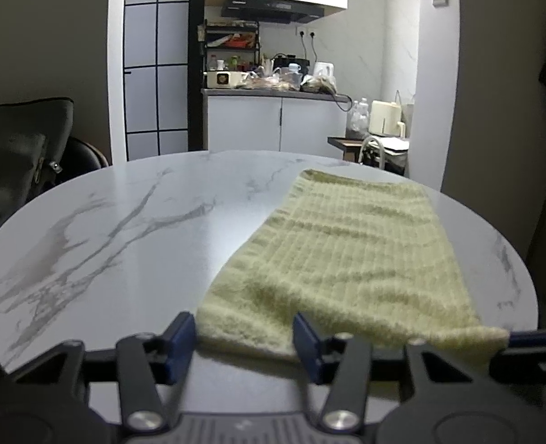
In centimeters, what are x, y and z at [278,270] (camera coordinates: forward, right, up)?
(21.4, 0.4, -3.1)

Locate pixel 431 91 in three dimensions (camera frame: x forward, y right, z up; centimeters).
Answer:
(115.1, 64.0, 52.5)

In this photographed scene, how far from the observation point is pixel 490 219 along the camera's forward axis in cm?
131.2

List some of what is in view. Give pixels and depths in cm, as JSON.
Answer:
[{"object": "round marble table", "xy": [121, 241], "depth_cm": 25.3}, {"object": "kitchen counter", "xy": [273, 92], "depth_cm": 201.7}, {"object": "pale yellow-green towel", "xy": [341, 259], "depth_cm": 23.5}, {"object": "grey bag", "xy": [7, 169], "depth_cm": 54.7}]

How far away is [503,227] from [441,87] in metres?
0.772

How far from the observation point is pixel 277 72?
2197mm

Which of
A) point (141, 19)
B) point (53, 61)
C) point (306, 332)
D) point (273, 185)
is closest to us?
point (306, 332)

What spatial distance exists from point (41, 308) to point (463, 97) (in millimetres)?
1331

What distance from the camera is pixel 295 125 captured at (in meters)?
2.165

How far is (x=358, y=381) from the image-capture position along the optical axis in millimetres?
73

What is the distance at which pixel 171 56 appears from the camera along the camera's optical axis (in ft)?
7.402

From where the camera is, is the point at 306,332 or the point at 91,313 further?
the point at 91,313

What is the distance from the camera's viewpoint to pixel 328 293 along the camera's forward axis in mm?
196

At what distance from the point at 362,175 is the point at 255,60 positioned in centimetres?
216.0

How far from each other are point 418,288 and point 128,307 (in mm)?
184

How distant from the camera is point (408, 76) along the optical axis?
2283 millimetres

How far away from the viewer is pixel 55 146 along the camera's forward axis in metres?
0.636

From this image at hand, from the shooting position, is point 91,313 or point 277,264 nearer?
point 91,313
